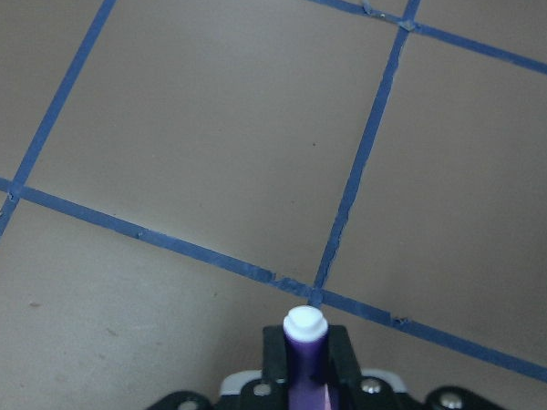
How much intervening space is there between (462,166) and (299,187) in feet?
0.425

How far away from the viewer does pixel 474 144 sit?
1.104 ft

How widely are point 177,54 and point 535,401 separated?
0.376 meters

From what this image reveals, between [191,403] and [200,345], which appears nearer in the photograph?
[191,403]

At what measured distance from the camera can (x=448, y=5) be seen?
36.3 centimetres

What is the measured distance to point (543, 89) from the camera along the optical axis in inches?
13.68

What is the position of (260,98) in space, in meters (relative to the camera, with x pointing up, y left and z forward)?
(0.086, 0.011, 0.343)

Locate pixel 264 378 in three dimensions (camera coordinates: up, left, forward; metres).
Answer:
(-0.049, 0.002, 0.119)

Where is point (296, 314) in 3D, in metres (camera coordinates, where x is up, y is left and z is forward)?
(-0.038, -0.008, 0.148)

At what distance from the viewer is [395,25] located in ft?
1.177

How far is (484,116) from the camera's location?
1.122 feet

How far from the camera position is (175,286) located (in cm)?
31.0

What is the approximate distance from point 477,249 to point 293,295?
14.3 centimetres

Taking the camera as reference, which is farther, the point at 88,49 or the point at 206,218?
the point at 88,49

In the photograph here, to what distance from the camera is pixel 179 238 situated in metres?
0.318

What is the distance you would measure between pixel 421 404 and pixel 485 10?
368 mm

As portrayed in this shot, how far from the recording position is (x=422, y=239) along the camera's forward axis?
320 mm

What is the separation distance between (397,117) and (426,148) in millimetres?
34

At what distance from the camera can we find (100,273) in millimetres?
312

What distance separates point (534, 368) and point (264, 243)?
21.2 cm

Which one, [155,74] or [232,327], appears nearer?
[232,327]

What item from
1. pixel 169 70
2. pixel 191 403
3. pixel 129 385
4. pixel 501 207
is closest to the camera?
pixel 191 403

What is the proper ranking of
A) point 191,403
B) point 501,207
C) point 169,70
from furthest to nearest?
point 169,70 > point 501,207 > point 191,403
